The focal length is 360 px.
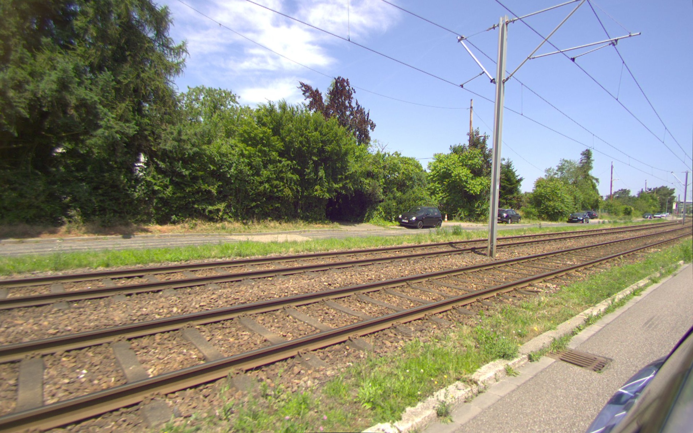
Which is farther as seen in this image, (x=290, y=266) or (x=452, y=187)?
(x=452, y=187)

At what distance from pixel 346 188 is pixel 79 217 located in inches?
543

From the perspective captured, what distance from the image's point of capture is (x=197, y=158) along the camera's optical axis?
16320mm

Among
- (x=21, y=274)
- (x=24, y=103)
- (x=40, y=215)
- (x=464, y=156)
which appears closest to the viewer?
(x=21, y=274)

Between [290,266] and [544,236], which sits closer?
[290,266]

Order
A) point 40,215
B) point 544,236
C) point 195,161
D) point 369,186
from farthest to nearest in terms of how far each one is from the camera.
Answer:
point 369,186 → point 544,236 → point 195,161 → point 40,215

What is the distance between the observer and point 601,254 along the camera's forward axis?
41.3ft

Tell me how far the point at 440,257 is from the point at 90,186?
13302 mm

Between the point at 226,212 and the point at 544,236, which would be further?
the point at 544,236

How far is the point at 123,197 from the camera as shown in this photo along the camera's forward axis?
15.0 m

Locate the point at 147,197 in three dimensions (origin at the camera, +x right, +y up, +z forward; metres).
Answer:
(-8.36, 0.60, 15.38)

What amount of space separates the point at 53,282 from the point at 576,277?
10.4 metres

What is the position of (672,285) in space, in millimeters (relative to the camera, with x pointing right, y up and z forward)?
(6795, -1444, 7352)

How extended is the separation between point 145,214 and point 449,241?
13.3 metres

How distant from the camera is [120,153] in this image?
13183 mm

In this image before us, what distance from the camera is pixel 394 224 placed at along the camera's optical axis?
24814mm

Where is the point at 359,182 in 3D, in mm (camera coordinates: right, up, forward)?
(1148, 1897, 23805)

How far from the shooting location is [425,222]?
2445 cm

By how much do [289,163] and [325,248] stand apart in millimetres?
9138

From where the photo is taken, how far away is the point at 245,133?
18374 millimetres

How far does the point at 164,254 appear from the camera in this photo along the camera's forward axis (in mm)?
8634

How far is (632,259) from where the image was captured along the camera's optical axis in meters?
11.4

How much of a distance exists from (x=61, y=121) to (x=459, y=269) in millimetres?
13278
